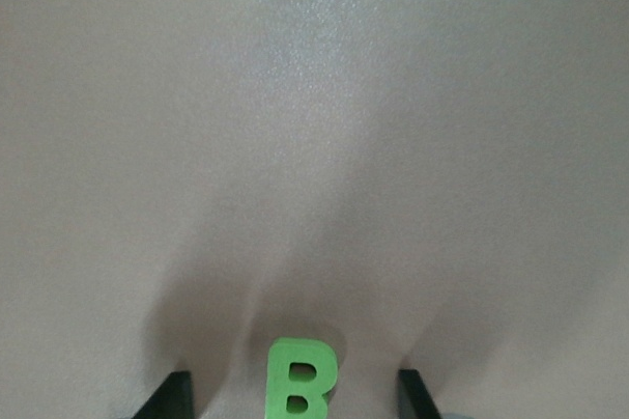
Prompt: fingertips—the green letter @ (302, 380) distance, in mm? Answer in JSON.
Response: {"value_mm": 27}

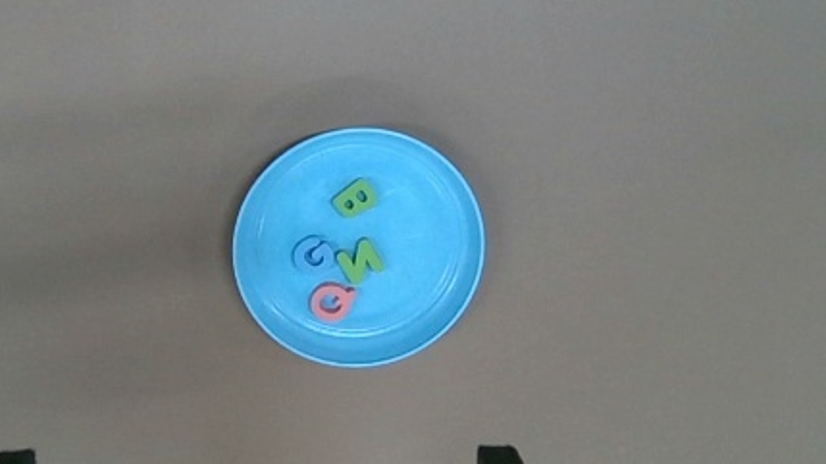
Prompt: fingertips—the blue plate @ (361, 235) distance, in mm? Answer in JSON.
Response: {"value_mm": 438}

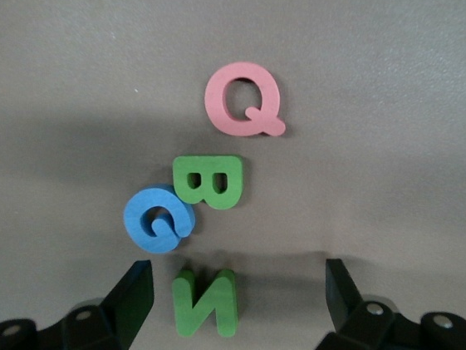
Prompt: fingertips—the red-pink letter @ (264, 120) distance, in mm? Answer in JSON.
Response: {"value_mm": 78}

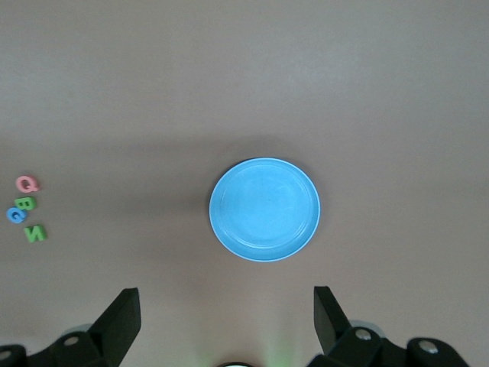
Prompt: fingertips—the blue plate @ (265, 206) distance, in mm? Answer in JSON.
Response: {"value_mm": 382}

